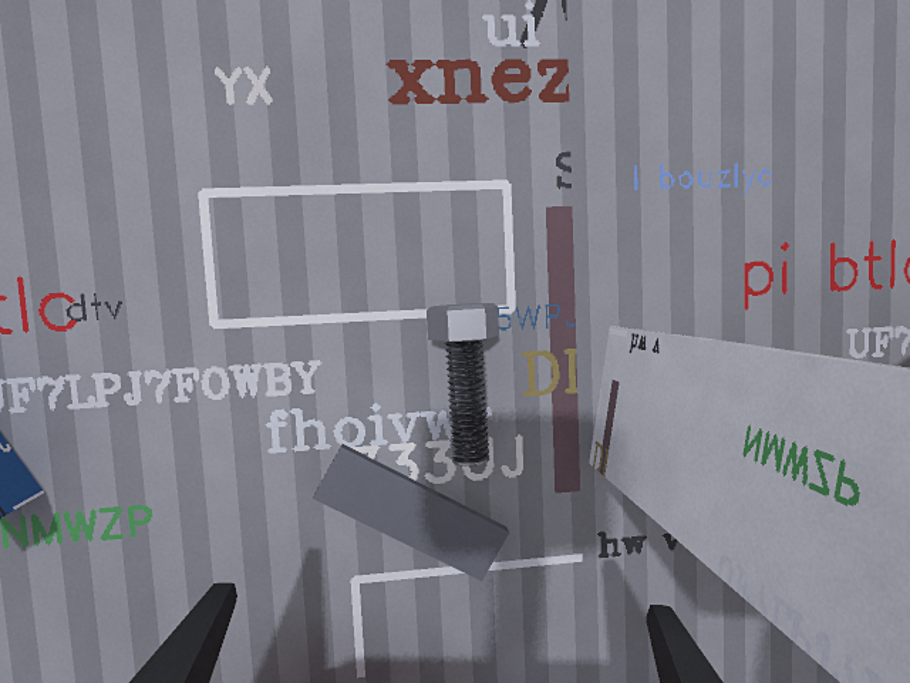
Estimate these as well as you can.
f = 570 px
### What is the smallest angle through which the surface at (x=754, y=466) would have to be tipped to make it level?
90°.

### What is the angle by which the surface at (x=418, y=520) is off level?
0°.

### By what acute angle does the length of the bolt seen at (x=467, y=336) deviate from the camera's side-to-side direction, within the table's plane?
87°.

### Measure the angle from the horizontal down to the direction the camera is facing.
82°.

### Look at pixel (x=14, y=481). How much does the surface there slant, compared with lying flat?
90°.

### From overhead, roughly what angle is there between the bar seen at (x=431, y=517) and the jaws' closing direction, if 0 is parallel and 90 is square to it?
26°.

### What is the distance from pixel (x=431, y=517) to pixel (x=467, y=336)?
0.06 metres.

